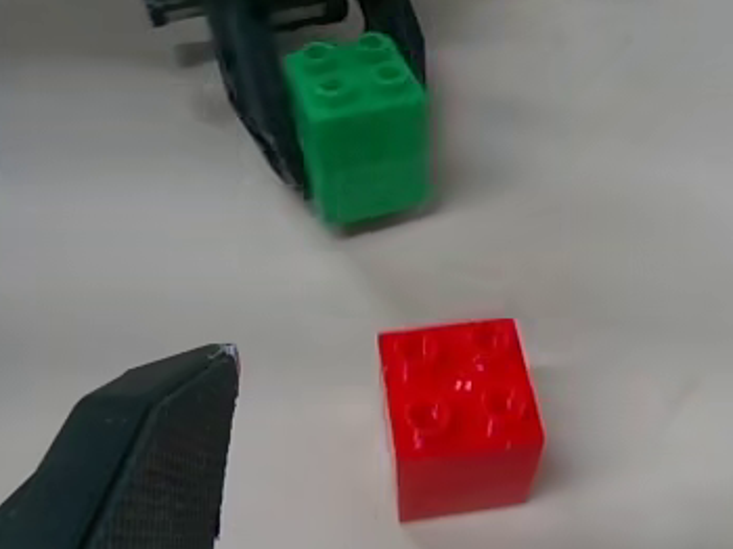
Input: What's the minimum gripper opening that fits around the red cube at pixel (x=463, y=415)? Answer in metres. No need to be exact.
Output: 0.03 metres
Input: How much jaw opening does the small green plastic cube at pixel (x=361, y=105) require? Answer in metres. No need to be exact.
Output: 0.03 metres
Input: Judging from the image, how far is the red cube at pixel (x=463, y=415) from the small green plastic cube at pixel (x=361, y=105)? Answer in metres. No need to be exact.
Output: 0.08 metres
